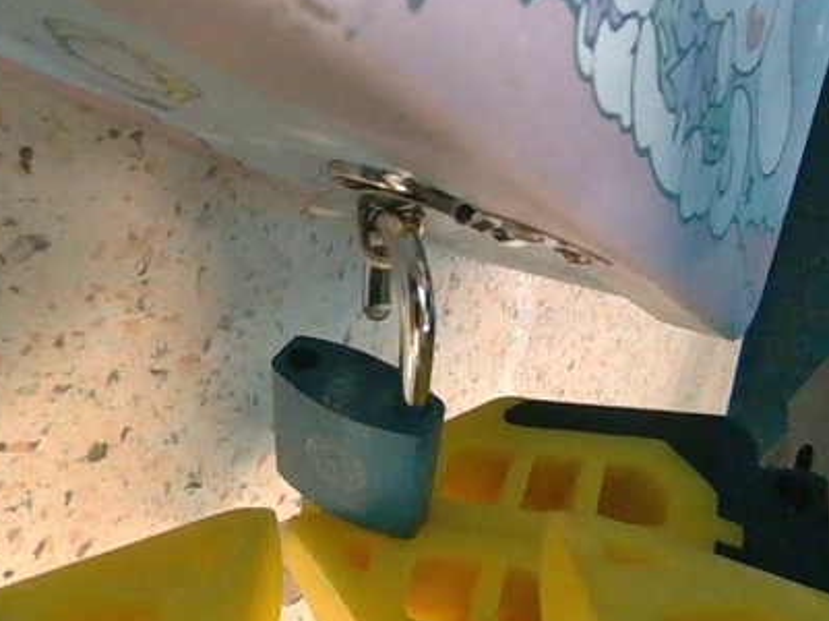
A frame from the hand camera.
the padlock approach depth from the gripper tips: 16 millimeters
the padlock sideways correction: left: 7 millimeters
